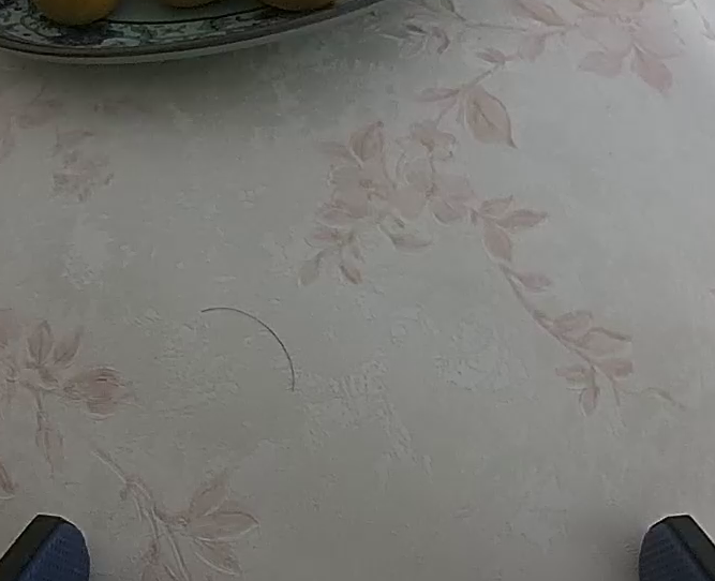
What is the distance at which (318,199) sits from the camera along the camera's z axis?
13.8cm

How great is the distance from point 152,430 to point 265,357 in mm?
26

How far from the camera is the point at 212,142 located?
0.144 m

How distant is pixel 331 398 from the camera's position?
4.77 inches

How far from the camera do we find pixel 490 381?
12.2cm

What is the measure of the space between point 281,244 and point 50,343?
52mm

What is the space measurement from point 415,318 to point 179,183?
5.9 centimetres

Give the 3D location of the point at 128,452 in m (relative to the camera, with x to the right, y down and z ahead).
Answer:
(-0.043, 0.030, 0.117)

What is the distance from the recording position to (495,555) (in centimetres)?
10.9

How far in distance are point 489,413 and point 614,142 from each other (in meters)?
0.073

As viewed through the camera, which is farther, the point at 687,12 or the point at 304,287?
the point at 687,12

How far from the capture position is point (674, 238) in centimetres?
13.5

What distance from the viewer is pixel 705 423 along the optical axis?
118mm

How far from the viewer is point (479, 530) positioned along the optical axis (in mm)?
111

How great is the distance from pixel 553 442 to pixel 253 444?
2.19 inches

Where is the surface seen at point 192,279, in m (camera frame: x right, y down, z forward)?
(-0.033, -0.002, 0.131)

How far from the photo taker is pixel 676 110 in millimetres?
150

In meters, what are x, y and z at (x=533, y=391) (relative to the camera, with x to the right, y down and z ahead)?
(0.033, 0.019, 0.121)

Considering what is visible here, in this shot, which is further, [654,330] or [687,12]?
[687,12]

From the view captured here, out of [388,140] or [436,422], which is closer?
[436,422]

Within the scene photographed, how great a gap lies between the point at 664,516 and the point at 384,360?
0.062 metres

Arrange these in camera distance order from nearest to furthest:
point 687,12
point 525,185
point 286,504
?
point 286,504
point 525,185
point 687,12

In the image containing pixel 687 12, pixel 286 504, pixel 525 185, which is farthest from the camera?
pixel 687 12
